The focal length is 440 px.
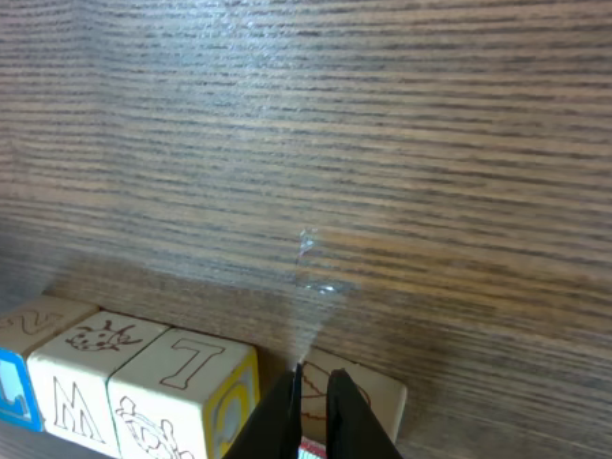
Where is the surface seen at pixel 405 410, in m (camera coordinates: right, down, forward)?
(0.027, 0.049, 0.119)

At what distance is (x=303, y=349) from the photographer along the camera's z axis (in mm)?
125

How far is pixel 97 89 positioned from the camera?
0.405ft

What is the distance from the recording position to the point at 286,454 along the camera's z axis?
0.071 meters

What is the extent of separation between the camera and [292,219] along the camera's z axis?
11.3 centimetres

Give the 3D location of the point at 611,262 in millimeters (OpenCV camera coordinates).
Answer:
(62, 7, 88)

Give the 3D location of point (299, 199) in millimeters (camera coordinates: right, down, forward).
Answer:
(-2, -7, 111)

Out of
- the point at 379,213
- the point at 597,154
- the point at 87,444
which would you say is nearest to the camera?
the point at 597,154

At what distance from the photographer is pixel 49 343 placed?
0.432 ft

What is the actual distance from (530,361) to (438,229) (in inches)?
1.50

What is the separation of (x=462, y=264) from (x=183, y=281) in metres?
0.081

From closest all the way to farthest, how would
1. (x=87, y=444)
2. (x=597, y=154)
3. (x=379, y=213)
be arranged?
(x=597, y=154), (x=379, y=213), (x=87, y=444)

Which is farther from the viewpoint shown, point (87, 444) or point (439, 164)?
point (87, 444)

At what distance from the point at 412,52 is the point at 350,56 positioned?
0.013m

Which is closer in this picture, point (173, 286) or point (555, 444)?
point (555, 444)

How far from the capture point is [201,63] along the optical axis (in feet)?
0.357

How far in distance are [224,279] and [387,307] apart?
48 millimetres

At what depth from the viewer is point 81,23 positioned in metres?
0.119

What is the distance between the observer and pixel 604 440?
10.1cm

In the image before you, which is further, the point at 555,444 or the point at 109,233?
the point at 109,233

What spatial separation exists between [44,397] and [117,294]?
1.40 inches

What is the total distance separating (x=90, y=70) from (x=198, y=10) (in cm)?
3.9

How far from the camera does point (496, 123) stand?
0.088 m
